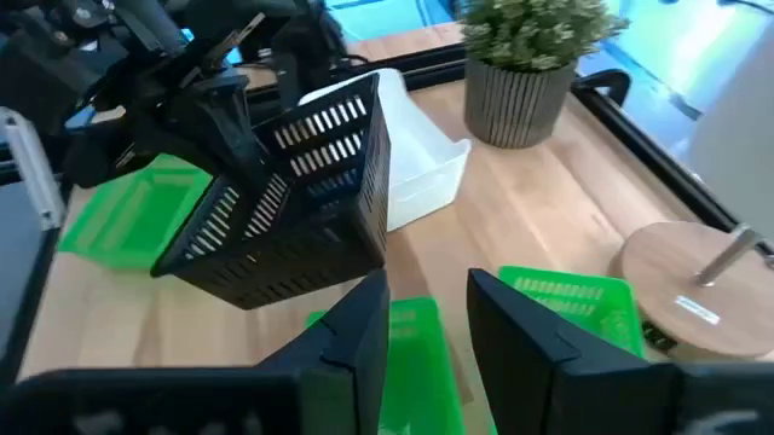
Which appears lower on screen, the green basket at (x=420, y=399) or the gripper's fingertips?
the green basket at (x=420, y=399)
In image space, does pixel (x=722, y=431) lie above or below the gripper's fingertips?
below
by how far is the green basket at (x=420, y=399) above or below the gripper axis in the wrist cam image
down: 21 centimetres
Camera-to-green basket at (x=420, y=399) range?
34 centimetres
